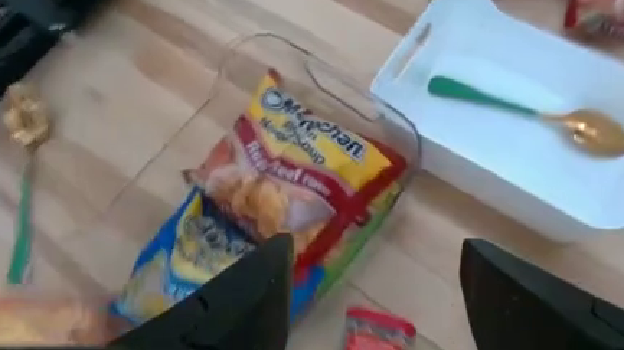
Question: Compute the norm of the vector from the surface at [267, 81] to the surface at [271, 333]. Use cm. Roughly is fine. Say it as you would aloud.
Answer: Twenty-eight centimetres

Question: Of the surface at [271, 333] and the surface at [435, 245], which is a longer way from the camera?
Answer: The surface at [435, 245]

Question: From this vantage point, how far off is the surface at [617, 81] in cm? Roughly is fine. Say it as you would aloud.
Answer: Thirty-four centimetres

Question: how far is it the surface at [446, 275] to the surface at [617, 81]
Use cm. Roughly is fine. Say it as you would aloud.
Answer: Twenty centimetres

